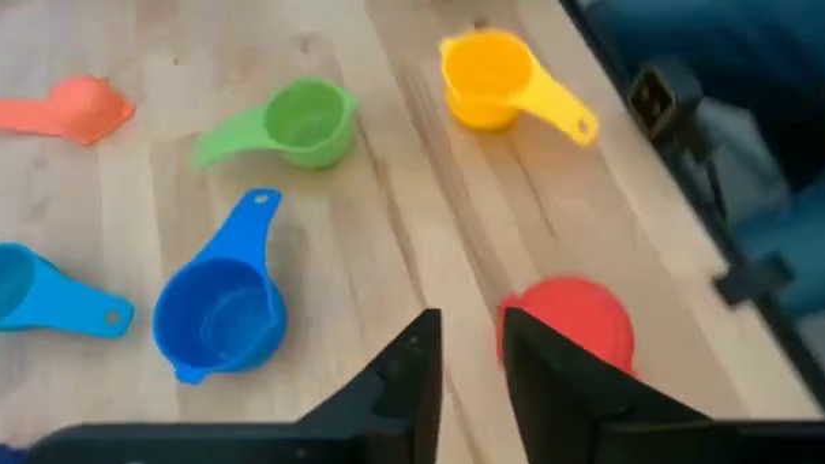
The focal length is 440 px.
Prompt: If the image gets a direction arrow showing which way the gripper must move to reach the yellow cup located at (x=502, y=83), does it point right or left?
Response: Right.

Prompt: After the wrist spins the camera 180 degrees about its viewing axis, where does the blue handle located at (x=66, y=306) appear, right or left?
Response: Right.

Prompt: Trimming a strip off just one side edge, which side, right or left, would you crop to cut out the blue handle but keep the yellow cup located at (x=502, y=83)?
Response: Left.

Prompt: If you pan a magnifier upward starting at the photo's bottom edge, which of the blue handle or the yellow cup located at (x=502, y=83) does it pass over first?
Response: The blue handle.

